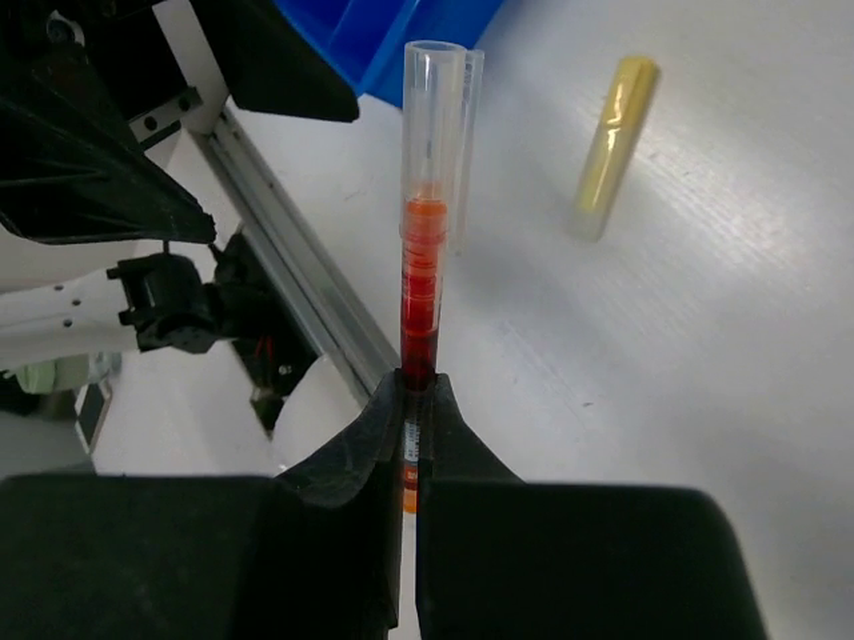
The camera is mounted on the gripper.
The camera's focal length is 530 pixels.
width of the pale yellow marker in scene: 0.026m
longest side of the pale yellow marker: 0.117m
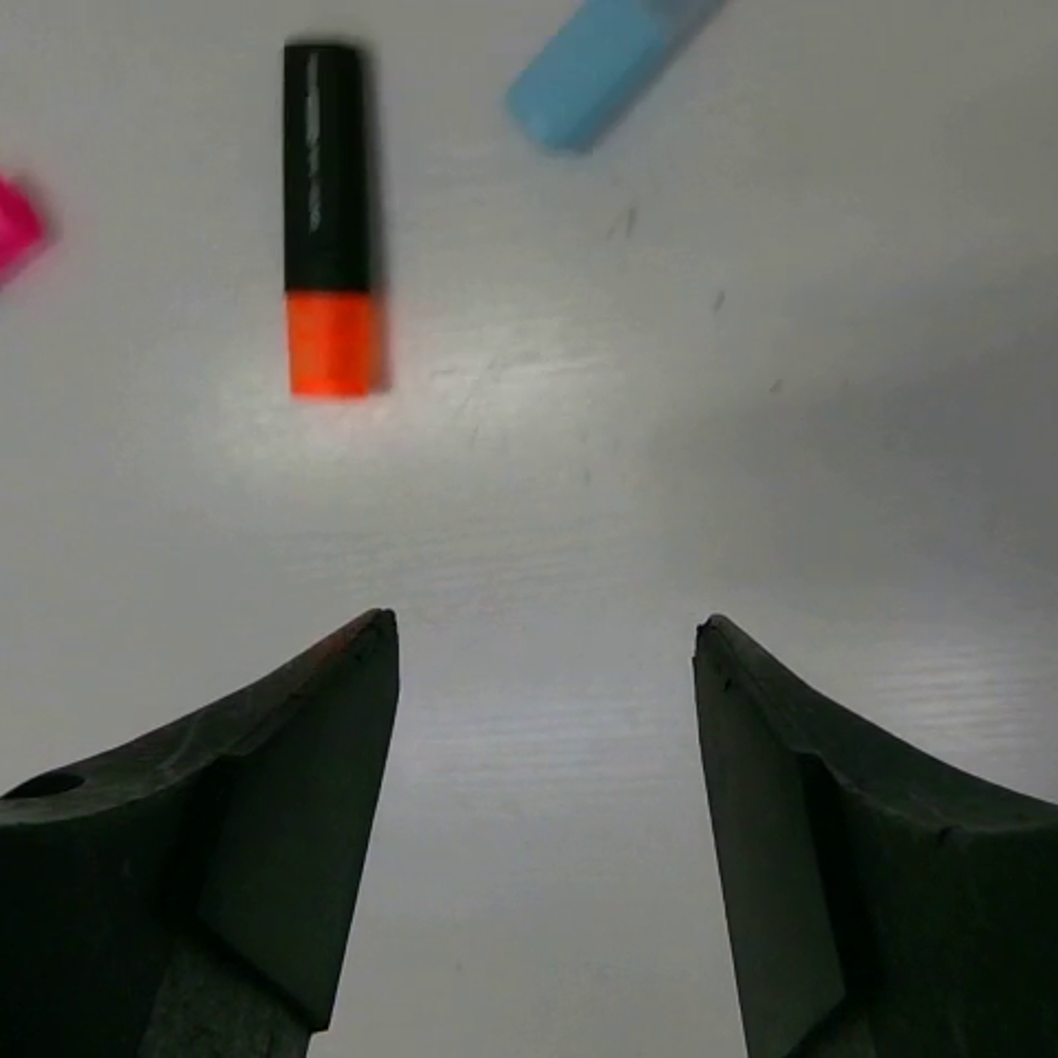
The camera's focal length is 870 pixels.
width of the orange-black marker at x=333, y=329 in scene: 0.025m
longest side of the orange-black marker at x=333, y=329: 0.103m
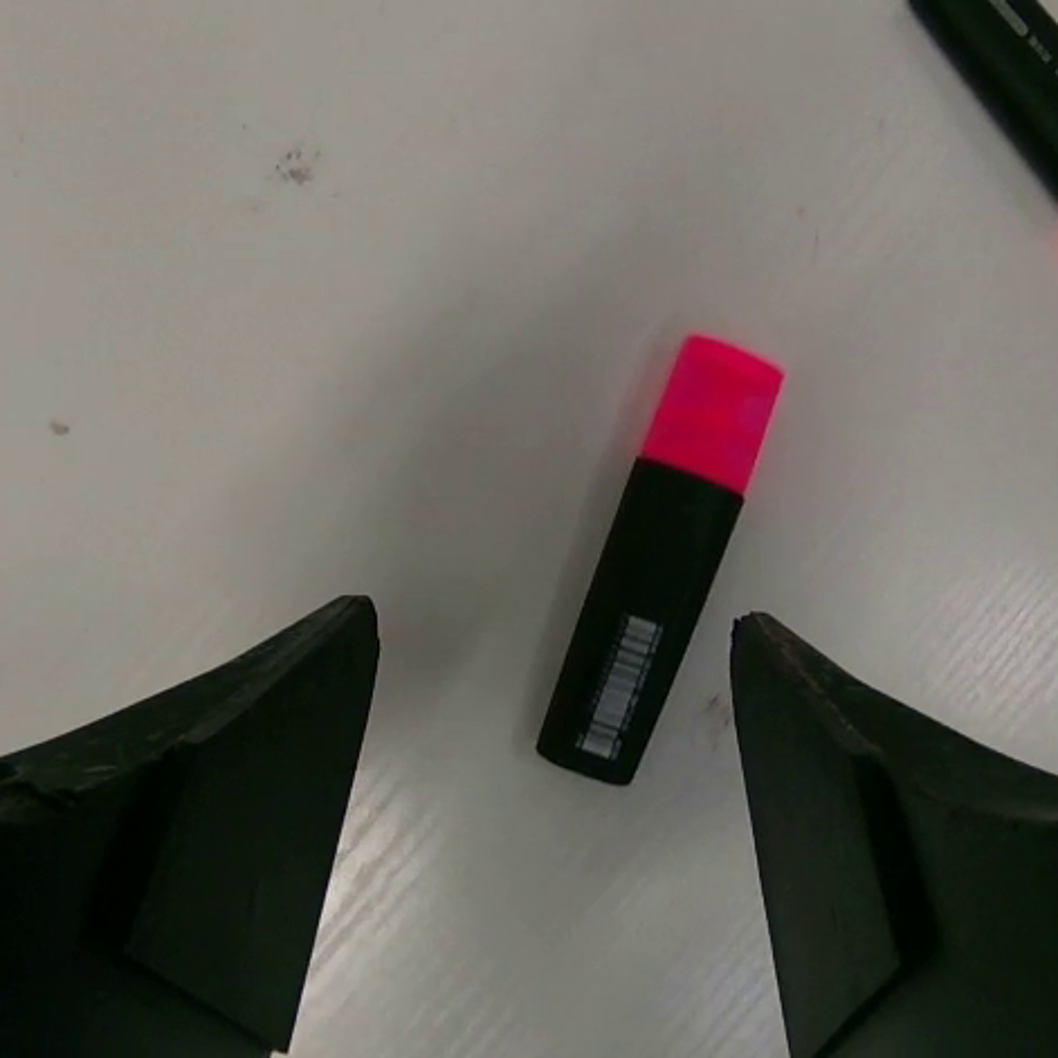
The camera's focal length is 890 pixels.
width of the marker at x=690, y=472 in scene: 0.025m
longest side of the marker at x=690, y=472: 0.103m
